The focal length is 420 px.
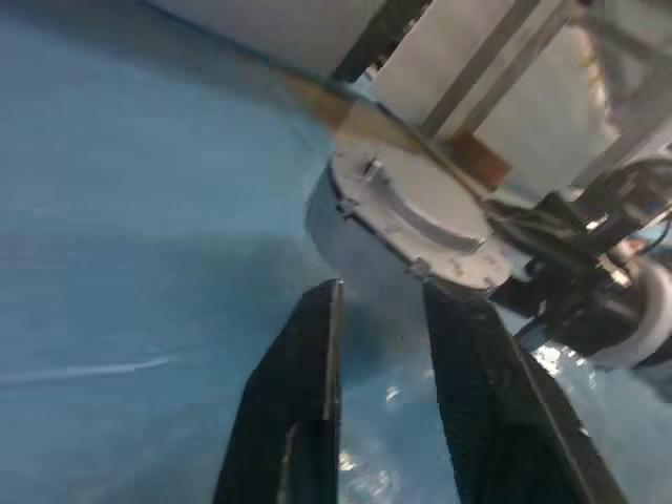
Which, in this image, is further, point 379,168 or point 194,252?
point 194,252

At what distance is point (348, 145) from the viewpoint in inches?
7.87

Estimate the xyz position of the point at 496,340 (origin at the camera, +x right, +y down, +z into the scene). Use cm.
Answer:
(2.7, 1.5, 7.1)

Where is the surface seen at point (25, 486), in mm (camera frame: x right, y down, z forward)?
(-80, 61, 106)

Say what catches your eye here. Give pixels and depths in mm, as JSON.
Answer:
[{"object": "lid", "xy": [420, 215], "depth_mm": 166}]

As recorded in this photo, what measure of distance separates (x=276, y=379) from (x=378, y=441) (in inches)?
5.60

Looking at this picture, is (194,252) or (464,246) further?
(194,252)

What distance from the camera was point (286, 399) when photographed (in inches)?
2.49

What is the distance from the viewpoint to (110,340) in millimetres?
150

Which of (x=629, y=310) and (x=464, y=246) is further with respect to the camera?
(x=629, y=310)

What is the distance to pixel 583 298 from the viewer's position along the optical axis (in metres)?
0.23

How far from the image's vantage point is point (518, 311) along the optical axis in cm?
25.0

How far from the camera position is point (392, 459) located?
0.614 feet

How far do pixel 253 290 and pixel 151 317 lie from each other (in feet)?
0.20

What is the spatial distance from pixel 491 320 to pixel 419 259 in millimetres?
80

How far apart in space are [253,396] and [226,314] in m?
0.13

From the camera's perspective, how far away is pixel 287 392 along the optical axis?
0.211ft

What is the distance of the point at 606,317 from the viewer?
22.7 cm
